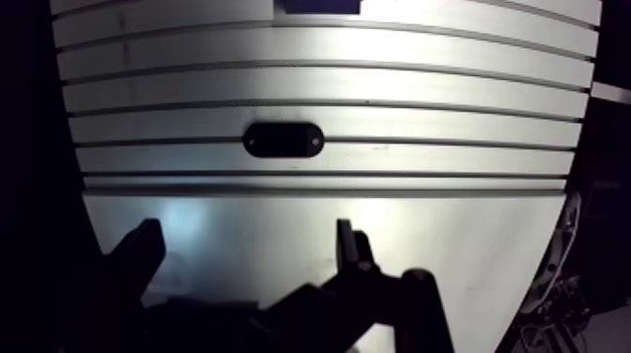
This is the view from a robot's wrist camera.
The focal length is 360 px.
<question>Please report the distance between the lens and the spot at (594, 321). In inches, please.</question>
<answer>79.4 in</answer>
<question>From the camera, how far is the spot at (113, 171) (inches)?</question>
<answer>19.4 in</answer>
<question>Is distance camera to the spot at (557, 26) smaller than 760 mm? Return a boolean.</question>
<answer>True</answer>
